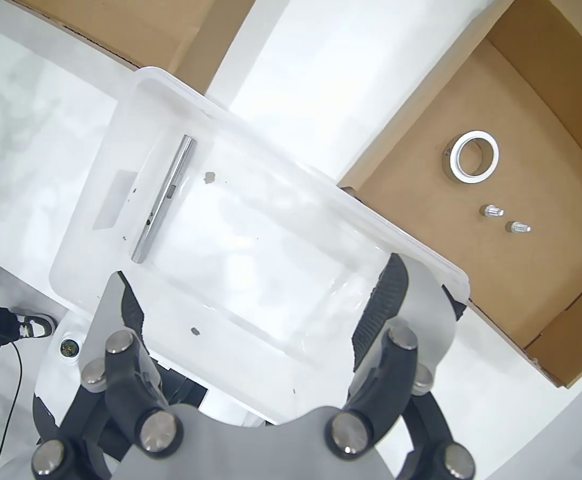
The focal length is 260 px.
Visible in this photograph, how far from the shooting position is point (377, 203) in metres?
0.284

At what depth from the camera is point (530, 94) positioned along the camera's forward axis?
26.2cm

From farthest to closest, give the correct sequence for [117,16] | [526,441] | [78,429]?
[526,441] > [117,16] > [78,429]

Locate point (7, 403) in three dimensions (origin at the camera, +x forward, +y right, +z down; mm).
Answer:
(908, -1222, 715)

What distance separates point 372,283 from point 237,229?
0.172 m

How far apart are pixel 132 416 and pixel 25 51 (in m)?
0.418

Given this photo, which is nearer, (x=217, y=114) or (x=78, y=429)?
(x=78, y=429)

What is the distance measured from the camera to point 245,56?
25.5cm

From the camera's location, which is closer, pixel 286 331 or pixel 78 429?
pixel 78 429

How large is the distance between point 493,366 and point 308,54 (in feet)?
1.420

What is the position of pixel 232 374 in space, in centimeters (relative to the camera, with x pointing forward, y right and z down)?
(25.6, -6.0, 13.8)

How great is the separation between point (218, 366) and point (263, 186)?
0.196 meters

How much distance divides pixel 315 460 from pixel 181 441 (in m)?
0.029

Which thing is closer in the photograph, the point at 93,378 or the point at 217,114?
the point at 93,378

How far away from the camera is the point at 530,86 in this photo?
259 mm

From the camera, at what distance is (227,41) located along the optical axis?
0.822ft

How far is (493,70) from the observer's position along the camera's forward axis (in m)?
0.256

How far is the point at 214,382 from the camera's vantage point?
0.231 metres

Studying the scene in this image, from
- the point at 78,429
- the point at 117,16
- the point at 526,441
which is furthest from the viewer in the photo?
the point at 526,441

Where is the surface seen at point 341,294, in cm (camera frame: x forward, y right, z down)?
(31.4, 6.0, 6.7)

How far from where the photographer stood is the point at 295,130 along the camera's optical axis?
273 mm

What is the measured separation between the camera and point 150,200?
283mm

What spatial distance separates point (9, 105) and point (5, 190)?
104 millimetres
